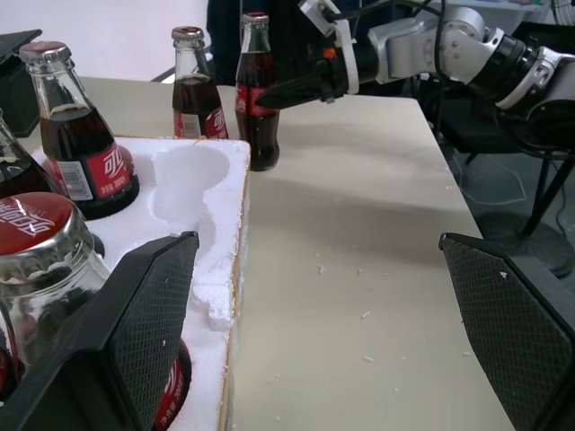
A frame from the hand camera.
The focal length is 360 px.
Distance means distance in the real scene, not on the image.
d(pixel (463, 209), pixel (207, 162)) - 11.5 inches
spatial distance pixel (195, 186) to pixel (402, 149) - 13.6 inches
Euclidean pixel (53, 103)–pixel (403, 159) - 16.2 inches
